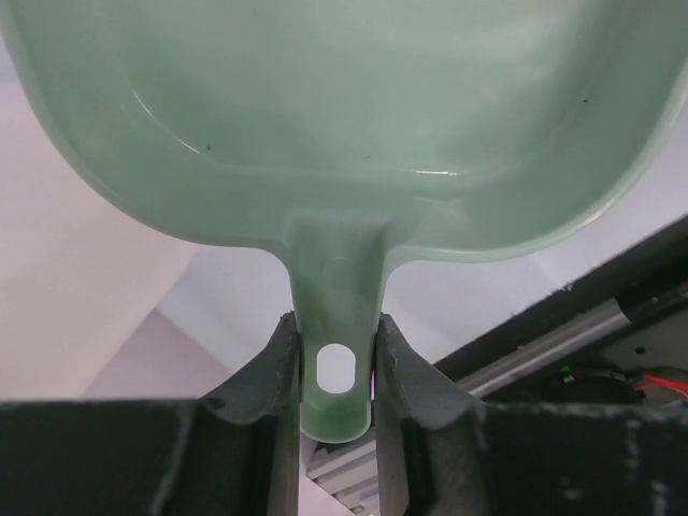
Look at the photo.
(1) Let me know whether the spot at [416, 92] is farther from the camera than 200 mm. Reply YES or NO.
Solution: NO.
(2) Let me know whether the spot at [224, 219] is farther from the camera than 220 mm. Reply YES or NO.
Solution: NO.
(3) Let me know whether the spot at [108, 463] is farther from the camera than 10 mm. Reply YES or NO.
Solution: YES.
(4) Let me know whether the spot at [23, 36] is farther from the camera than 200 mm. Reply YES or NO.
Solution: NO.
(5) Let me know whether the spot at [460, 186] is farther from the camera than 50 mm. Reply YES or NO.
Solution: YES.
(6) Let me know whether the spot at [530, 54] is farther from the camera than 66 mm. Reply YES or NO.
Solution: YES.
